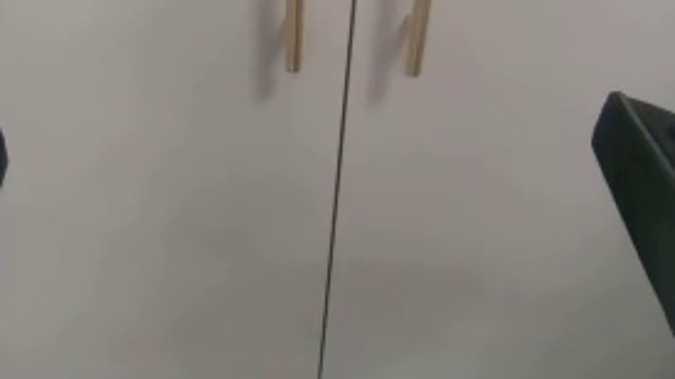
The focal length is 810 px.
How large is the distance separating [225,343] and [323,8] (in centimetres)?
39.6

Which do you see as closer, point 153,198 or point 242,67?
point 242,67

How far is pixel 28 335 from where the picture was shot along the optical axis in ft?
2.565

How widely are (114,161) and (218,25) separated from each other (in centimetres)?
15.7

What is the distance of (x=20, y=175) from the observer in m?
0.631

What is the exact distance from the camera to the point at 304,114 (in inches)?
23.68

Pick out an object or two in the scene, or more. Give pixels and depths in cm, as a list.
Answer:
- cabinet doors [97,79]: 57.1 cm

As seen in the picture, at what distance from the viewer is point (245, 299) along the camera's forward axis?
753 millimetres

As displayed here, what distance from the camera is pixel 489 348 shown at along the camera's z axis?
2.674 feet

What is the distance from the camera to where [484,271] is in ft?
2.406

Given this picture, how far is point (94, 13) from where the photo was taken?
1.746 feet

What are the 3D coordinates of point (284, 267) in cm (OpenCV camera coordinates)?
(-5.0, 7.0, 72.1)

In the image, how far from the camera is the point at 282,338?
0.797 meters

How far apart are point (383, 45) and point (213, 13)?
12.1 centimetres

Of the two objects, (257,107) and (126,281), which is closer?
(257,107)

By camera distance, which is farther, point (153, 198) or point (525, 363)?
point (525, 363)

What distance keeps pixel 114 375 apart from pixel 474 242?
1.334ft

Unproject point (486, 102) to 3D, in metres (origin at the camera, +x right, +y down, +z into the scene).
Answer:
(0.107, -0.065, 0.599)
